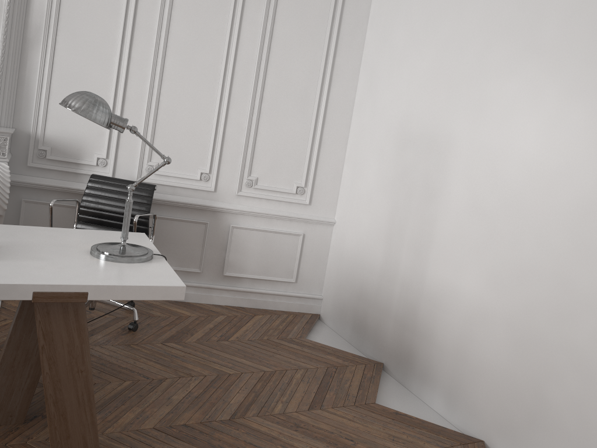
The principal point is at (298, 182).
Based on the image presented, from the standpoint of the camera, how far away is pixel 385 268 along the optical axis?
11.7ft

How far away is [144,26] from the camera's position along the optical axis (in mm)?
3765

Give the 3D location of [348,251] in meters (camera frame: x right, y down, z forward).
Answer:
(0.39, 0.54, 3.98)

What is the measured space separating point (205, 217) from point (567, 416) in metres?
2.68

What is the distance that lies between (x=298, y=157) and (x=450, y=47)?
145cm

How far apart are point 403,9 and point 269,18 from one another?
1003mm

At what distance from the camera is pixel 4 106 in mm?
3591

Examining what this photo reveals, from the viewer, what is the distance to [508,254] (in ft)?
8.78

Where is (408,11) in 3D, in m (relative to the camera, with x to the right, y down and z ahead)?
(0.78, -1.20, 3.63)

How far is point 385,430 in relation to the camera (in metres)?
2.63

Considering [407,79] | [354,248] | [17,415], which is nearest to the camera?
[17,415]

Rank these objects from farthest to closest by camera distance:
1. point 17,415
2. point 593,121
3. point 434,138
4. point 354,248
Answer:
point 354,248 > point 434,138 > point 593,121 > point 17,415

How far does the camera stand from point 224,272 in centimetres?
406

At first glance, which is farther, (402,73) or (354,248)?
(354,248)

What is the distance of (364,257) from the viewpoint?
3.79 meters

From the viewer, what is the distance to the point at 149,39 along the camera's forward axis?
378cm

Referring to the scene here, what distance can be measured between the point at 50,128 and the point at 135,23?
977 mm

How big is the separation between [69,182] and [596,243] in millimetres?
3348

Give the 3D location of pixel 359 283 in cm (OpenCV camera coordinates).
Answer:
(45, 75, 381)

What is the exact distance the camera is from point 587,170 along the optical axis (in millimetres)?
2344

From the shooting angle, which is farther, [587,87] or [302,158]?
[302,158]

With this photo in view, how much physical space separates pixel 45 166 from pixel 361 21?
2624 mm

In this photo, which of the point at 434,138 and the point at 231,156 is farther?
the point at 231,156
